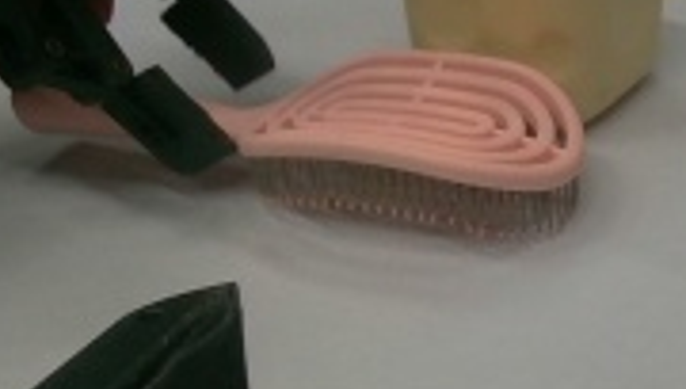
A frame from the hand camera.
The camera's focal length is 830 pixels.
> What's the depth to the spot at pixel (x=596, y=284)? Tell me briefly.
The spot at pixel (x=596, y=284) sits about 23.6 cm away.
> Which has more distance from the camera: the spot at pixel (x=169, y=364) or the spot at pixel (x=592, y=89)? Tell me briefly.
The farther one is the spot at pixel (x=592, y=89).
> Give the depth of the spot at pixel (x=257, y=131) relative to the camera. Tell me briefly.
Somewhere near 29.5 cm.
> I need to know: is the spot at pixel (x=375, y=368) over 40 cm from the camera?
Nope
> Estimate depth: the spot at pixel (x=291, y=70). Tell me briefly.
Depth: 41.3 cm.
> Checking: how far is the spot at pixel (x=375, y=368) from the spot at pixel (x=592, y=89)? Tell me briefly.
My estimate is 14.0 cm.
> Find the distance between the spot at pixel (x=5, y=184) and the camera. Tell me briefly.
35.8 cm.
